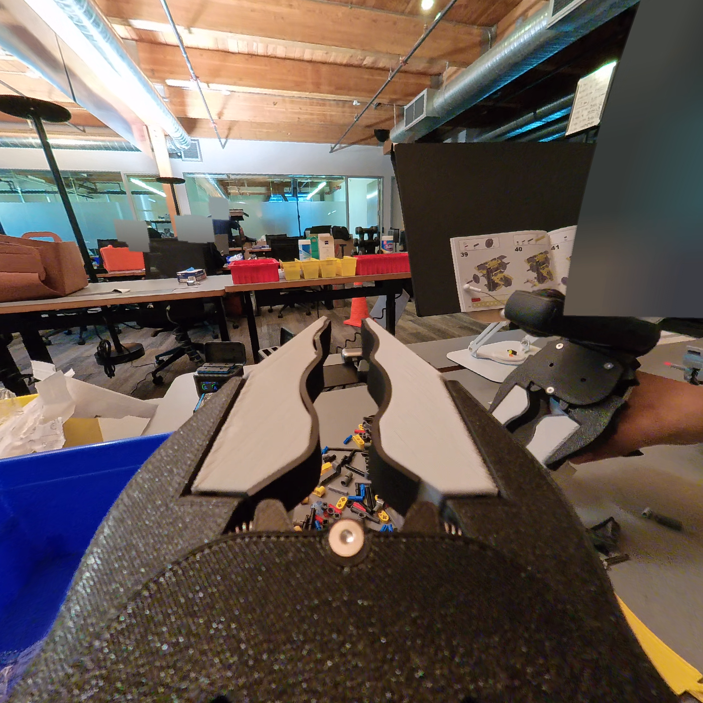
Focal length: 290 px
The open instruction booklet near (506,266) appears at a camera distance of 49.9 cm.
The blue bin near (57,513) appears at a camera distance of 25.4 cm.
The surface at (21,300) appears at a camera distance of 145.5 cm.
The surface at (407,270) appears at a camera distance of 189.2 cm.
